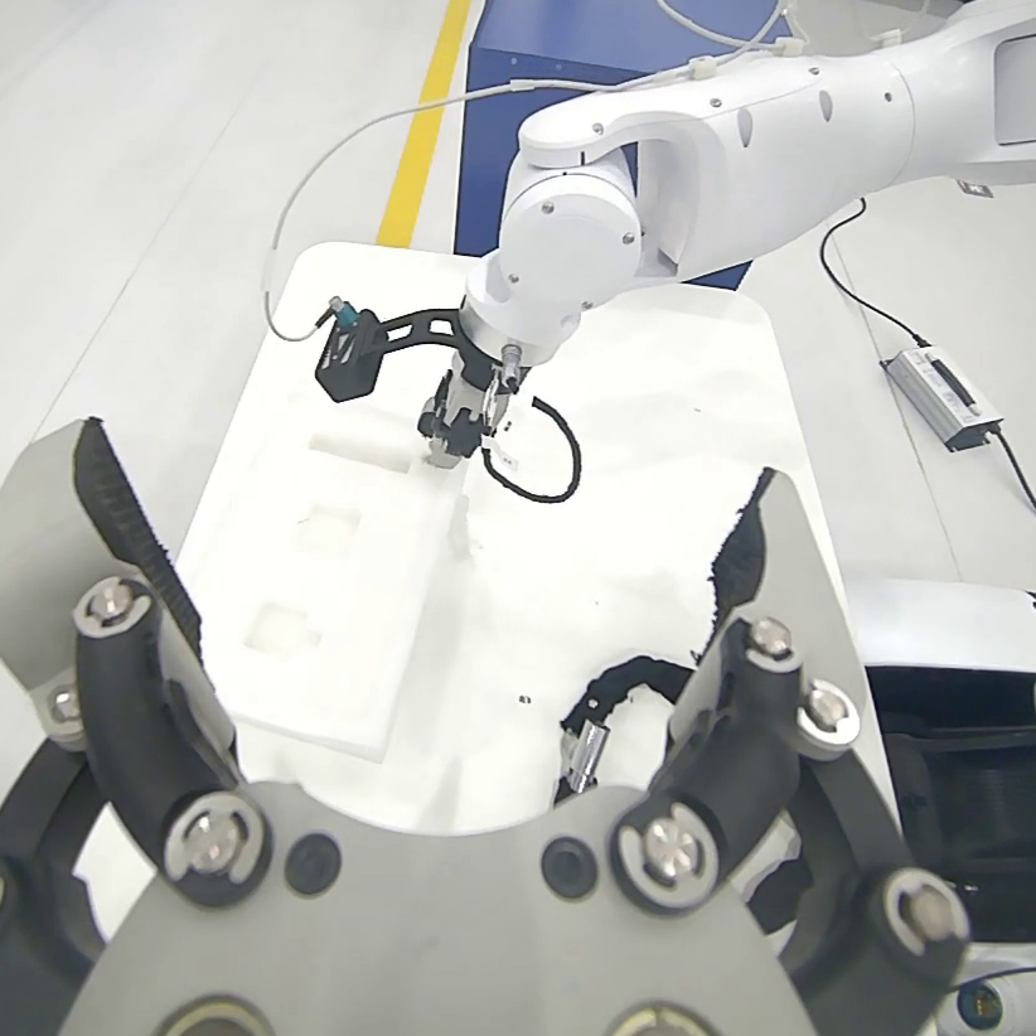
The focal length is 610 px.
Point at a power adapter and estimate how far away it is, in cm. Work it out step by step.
Pixel: (959, 415)
Edge pixels: (906, 349), (982, 443)
Size in the image = √((982 − 906)² + (443 − 349)²) = 121 px
Actual size ≈ 28.5 cm
Depth = focal length × actual size / size in the image = 610 × 28.5 / 121 = 143.7 cm
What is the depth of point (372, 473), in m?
0.55
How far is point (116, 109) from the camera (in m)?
2.05
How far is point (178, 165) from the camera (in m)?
1.88
